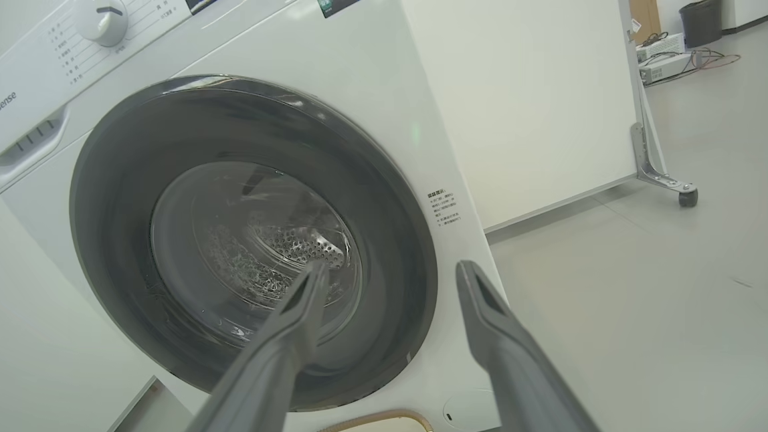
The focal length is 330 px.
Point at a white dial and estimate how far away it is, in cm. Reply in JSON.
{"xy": [102, 21], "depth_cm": 32.6}
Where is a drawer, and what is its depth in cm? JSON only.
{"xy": [25, 144], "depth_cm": 41.2}
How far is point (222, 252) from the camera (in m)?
0.473
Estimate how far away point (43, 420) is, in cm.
84.8
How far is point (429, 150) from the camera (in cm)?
36.1
